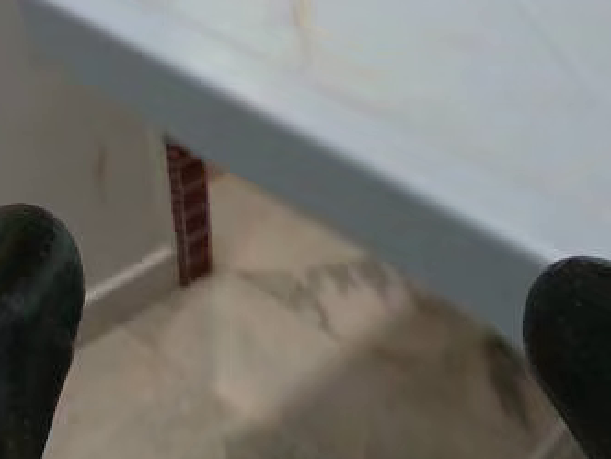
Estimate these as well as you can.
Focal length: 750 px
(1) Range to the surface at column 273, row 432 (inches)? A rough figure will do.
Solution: 42
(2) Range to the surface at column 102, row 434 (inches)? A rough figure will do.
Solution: 42
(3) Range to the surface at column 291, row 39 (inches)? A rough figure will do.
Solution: 14
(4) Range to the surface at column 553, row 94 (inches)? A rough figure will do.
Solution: 13
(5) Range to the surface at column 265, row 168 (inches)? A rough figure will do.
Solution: 13
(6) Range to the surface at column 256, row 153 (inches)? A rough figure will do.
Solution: 13
